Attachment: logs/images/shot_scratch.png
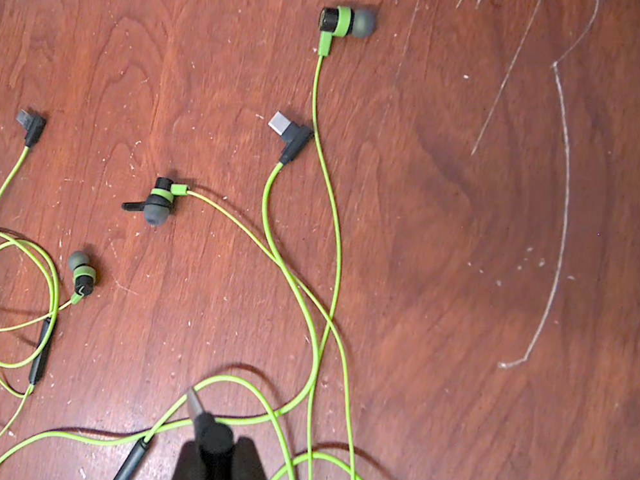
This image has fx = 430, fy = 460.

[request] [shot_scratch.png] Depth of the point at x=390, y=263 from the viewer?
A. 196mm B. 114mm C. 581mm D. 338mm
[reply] A
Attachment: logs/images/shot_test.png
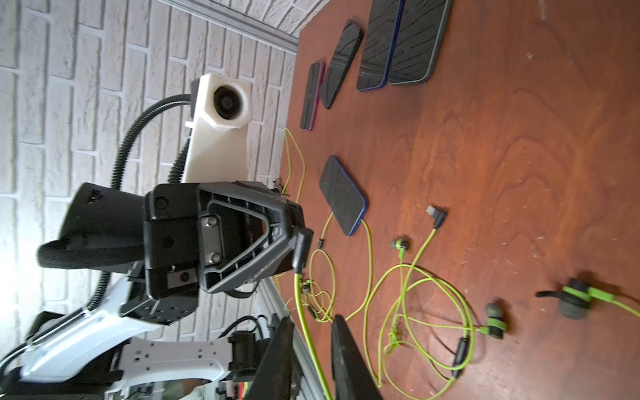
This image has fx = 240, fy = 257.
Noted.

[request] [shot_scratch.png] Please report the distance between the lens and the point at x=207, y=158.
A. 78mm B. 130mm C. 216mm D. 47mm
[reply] C
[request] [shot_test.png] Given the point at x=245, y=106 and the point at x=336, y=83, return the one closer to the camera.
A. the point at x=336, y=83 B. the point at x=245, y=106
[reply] B
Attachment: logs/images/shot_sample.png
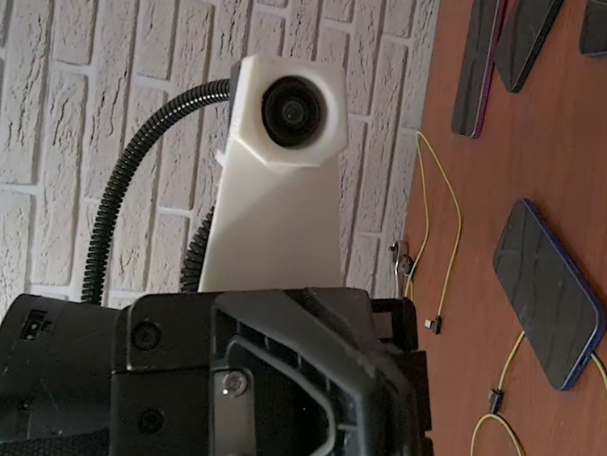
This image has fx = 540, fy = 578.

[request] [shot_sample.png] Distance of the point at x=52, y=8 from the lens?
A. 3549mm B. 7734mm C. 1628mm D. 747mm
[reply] D
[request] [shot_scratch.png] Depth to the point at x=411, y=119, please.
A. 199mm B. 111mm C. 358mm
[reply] A
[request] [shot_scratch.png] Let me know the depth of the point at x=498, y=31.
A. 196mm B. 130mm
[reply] A
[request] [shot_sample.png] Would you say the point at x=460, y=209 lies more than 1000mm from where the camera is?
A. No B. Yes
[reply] A
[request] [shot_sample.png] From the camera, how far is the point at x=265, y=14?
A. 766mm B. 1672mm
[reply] A
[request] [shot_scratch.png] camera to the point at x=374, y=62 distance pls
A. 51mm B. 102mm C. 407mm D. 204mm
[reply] D
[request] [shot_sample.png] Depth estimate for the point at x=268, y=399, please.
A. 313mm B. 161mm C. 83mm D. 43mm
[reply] B
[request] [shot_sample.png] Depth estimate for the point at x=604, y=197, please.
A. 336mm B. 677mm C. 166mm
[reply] A
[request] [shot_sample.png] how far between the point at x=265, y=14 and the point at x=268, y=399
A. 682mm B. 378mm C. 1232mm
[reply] A
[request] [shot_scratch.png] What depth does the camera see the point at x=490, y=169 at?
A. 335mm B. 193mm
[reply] B
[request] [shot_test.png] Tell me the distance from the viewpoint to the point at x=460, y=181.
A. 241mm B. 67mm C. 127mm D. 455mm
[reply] A
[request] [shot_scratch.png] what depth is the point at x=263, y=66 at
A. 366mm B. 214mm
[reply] B
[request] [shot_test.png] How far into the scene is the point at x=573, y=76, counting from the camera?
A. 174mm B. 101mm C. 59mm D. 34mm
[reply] A
